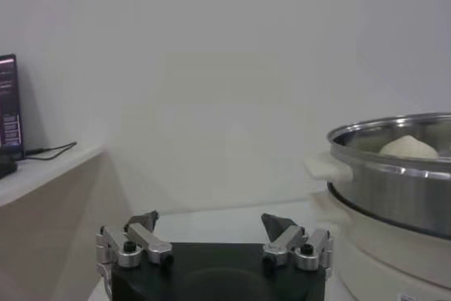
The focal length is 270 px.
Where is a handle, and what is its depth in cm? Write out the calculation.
Location: (325, 168)
Endpoints: (305, 167), (350, 167)
Apparent size = 350 - 305 = 45 px
Actual size ≈ 5.3 cm
Distance from the camera = focal length × actual size / apparent size = 270 × 5.3 / 45 = 31.8 cm
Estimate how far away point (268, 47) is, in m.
0.634
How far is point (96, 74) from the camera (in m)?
0.674
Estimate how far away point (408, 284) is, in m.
0.280
